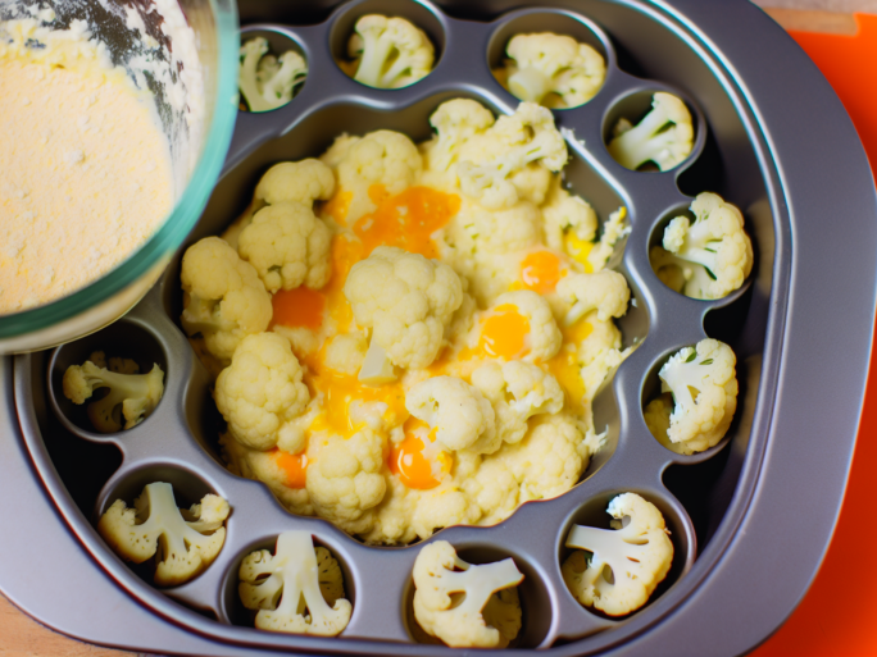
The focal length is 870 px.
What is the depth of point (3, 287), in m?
0.281
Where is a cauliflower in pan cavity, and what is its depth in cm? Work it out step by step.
Location: (167, 532)
Edge pixels: (99, 525), (225, 538)
Apparent size = sqrt((225 - 99)^2 + (538 - 525)^2) = 127 px
Real size: about 4.5 cm
Depth = focal length * real size / apparent size = 870 * 4.5 / 127 = 30.8 cm
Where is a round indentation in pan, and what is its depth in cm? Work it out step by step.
Location: (525, 591)
Edge pixels: (404, 593), (550, 600)
Apparent size = sqrt((550 - 404)^2 + (600 - 593)^2) = 146 px
Real size: about 5.3 cm
Depth = focal length * real size / apparent size = 870 * 5.3 / 146 = 31.6 cm
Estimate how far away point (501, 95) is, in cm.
37.0
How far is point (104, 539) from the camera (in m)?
0.306
